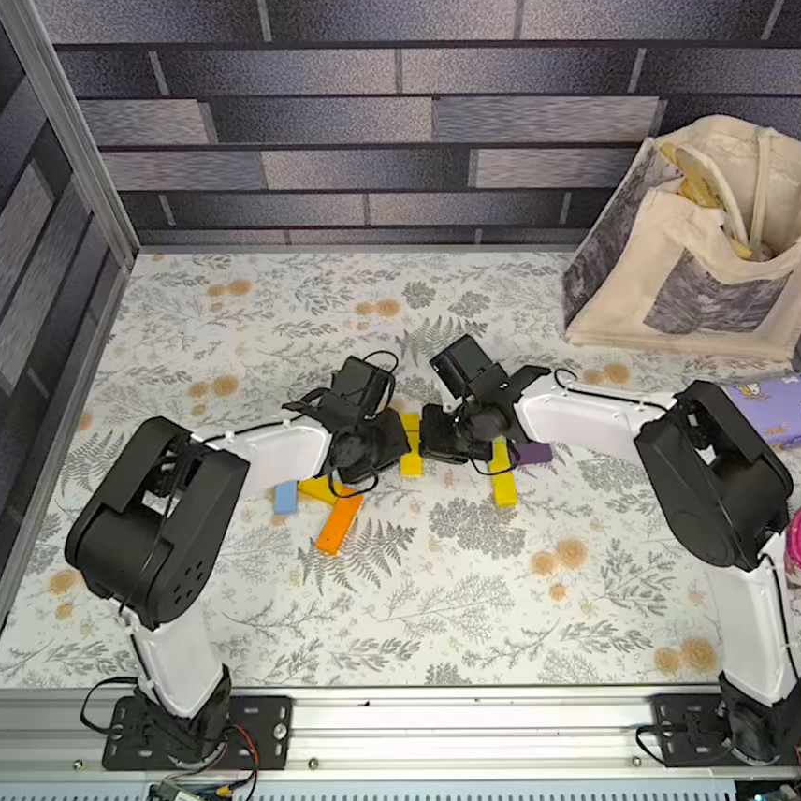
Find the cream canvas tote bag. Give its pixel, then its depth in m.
(705, 243), 0.886 m
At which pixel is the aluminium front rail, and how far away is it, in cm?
(549, 735), 76.9 cm
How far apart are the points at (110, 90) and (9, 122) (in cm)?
15.6
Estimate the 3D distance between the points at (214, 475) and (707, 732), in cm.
63.3
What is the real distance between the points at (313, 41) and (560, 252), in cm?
56.6
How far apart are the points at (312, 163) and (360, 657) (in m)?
0.745
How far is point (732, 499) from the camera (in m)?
0.546
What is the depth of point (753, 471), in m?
0.561
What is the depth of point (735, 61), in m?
1.003
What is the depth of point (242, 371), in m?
1.076
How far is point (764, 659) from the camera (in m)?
0.616
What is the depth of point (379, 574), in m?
0.871
